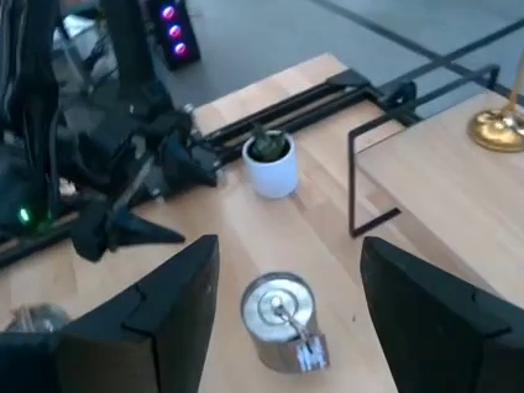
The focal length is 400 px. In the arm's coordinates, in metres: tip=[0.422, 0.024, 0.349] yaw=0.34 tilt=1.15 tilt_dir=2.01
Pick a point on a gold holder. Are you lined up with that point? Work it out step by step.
Gold holder: pixel (503, 131)
Where the gripper would land if lowered vertically: below the image
Offset right in the image ≈ 0.201 m
Offset up in the image ≈ 0.265 m
Image right, in the arm's axes = (cos(yaw), sin(yaw)) = (cos(0.34), sin(0.34)) = (0.943, 0.333)
Image up, in the arm's axes = (-sin(yaw), cos(yaw)) = (-0.333, 0.943)
Move = offset right * image right + offset up * image up = 0.201 * (0.943, 0.333) + 0.265 * (-0.333, 0.943) = (0.101, 0.317) m
New position = tip + move = (0.422, 0.024) + (0.101, 0.317) = (0.523, 0.341) m
Distance to move = sqrt(0.101^2 + 0.317^2) = 0.333 m
Lined up (within 0.02 m)? 0.333 >= 0.02, so no
